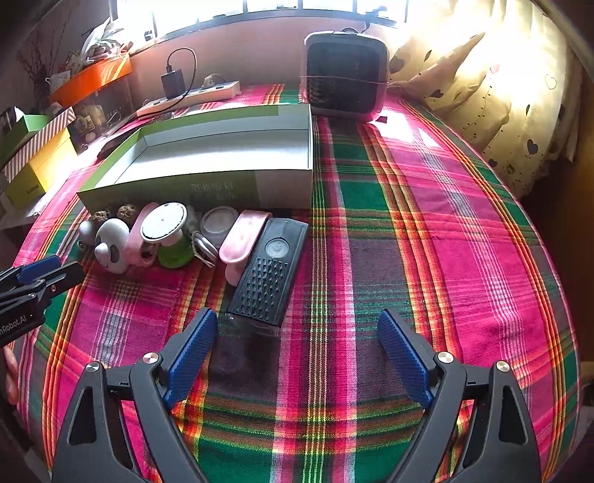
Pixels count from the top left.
farther target (the surface at [376, 83], the surface at [315, 440]) = the surface at [376, 83]
distance camera to the surface at [375, 287] = 13 cm
the surface at [360, 171] depth from viewpoint = 20 cm
depth reading for the surface at [136, 321] = 12 cm
estimated depth of the surface at [343, 365] = 10 cm
